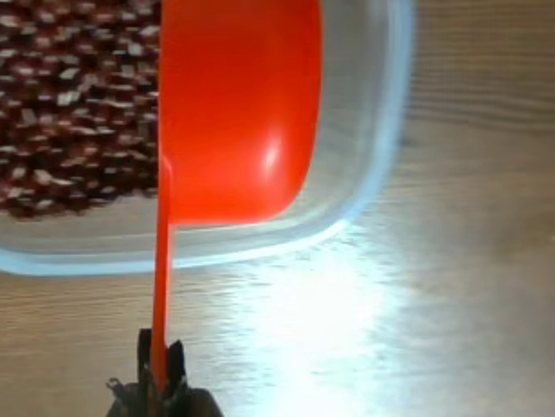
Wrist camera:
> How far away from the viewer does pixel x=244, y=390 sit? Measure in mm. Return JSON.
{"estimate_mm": 348}
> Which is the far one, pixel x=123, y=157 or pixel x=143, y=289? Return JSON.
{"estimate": "pixel x=143, y=289"}
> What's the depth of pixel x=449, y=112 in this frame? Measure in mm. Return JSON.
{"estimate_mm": 298}
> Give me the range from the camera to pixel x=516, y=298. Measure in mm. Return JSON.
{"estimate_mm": 371}
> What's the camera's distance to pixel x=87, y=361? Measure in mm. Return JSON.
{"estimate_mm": 307}
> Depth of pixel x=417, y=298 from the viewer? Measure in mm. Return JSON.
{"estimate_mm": 350}
